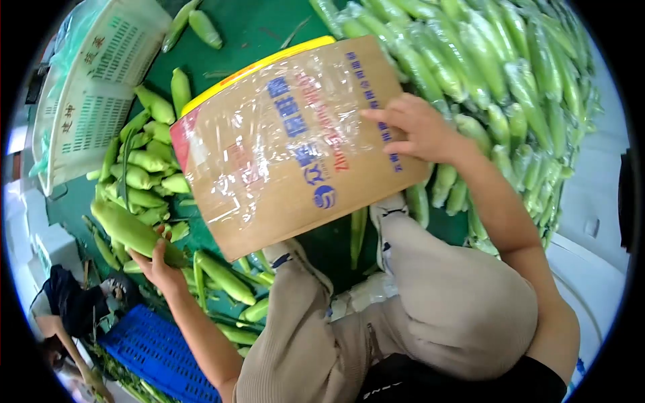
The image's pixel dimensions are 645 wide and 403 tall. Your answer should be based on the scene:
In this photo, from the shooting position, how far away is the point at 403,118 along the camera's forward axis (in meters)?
0.273

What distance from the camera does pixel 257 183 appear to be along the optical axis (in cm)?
33.9

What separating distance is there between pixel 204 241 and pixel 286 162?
1.464 ft

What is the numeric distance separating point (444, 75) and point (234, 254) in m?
0.583

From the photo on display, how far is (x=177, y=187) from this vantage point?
50.0 centimetres

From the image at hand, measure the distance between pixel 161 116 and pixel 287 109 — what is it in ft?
1.436

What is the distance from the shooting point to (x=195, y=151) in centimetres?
31.6

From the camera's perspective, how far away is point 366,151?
0.339m

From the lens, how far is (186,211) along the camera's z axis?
22.47 inches

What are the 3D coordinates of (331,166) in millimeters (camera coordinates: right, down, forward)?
(19, -59, 344)

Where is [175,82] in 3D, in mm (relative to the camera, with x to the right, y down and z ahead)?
(-412, -338, 405)

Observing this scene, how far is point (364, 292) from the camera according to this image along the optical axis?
1.841 ft

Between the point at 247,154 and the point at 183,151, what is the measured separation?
13.1 centimetres

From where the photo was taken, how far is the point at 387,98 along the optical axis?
313 millimetres

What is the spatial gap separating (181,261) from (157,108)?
18.52 inches

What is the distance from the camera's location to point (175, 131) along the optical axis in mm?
307

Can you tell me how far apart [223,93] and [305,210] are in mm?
264

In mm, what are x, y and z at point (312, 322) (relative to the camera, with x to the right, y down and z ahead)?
(-13, 201, 303)
